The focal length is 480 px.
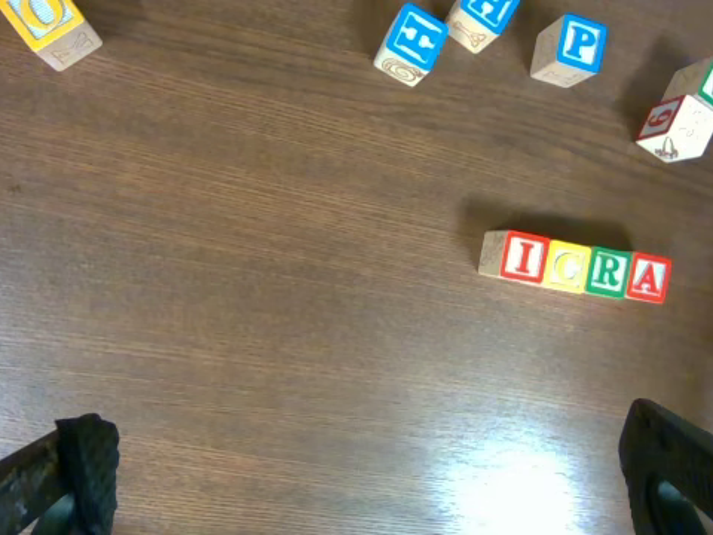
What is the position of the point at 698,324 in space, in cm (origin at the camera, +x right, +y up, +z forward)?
(25.8, -4.3, 36.2)

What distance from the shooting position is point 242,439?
0.30 m

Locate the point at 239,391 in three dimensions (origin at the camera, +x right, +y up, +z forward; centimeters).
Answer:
(-7.2, -7.7, 29.9)

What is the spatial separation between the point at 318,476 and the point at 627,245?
268 mm

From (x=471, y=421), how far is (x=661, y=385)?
153 mm

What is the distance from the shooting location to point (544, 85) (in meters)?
0.33

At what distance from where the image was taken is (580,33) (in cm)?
29.7

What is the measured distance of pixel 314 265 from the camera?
0.30 meters

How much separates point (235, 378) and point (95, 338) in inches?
3.32

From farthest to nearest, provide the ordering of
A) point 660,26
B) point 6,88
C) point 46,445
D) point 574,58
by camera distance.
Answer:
point 660,26 > point 574,58 > point 6,88 > point 46,445

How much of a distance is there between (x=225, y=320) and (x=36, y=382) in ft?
0.37

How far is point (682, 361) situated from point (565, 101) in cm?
21.3

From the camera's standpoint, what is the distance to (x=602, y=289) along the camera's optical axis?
0.31m

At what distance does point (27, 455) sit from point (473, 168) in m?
0.29

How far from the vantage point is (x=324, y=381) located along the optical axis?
1.014 feet

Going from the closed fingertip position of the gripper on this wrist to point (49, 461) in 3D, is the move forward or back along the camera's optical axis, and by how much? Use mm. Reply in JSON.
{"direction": "back", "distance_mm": 24}

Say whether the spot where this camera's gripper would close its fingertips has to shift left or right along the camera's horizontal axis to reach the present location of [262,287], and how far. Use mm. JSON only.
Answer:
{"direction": "left", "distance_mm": 57}

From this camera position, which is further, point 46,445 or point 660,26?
point 660,26

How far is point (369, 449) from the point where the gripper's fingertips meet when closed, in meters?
0.24

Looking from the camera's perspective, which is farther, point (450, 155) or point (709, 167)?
point (709, 167)

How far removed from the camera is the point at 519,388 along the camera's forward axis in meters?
0.34

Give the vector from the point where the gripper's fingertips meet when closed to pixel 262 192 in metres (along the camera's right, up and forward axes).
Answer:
(-0.056, 0.080, 0.199)

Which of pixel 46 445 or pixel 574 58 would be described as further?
pixel 574 58

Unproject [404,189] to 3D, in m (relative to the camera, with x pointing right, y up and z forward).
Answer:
(0.031, 0.050, 0.312)

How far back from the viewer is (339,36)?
29.9 centimetres

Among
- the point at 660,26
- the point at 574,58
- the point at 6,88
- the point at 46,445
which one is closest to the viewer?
the point at 46,445

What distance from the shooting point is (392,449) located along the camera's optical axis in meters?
0.32
